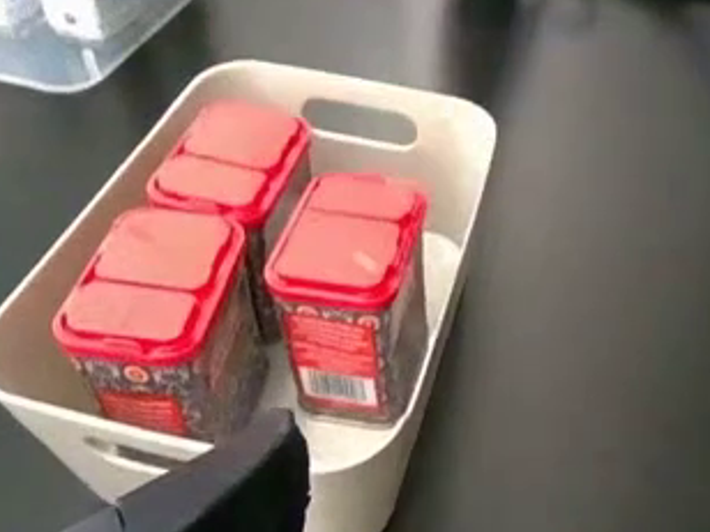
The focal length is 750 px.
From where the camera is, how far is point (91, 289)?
263mm

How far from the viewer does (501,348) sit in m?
0.344

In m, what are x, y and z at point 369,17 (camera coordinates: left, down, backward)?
(-0.013, -0.181, -0.564)

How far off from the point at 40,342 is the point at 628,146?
34.4 cm

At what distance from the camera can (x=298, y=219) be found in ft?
0.944

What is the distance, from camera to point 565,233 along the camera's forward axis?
39.8 cm

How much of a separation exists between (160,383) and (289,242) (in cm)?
6.6

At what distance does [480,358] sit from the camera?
0.342 metres

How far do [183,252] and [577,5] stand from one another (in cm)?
43.3

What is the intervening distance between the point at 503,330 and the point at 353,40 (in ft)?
0.910

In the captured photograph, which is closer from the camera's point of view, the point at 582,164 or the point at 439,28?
the point at 582,164

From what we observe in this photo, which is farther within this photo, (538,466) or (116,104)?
(116,104)

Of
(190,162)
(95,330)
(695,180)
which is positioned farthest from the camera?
(695,180)

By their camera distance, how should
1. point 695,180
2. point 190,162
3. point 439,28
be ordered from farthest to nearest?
point 439,28
point 695,180
point 190,162

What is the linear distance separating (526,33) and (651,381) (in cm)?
31.5

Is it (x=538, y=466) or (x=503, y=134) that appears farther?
(x=503, y=134)

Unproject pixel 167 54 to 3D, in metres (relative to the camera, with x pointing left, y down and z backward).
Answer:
(0.121, -0.140, -0.532)

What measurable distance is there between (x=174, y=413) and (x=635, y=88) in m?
0.383

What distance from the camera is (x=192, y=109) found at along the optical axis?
353 mm

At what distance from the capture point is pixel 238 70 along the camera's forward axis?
0.361 m

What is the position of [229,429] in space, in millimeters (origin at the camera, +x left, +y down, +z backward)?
(47, 63, -294)

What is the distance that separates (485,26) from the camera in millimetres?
556

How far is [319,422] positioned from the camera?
31.2cm
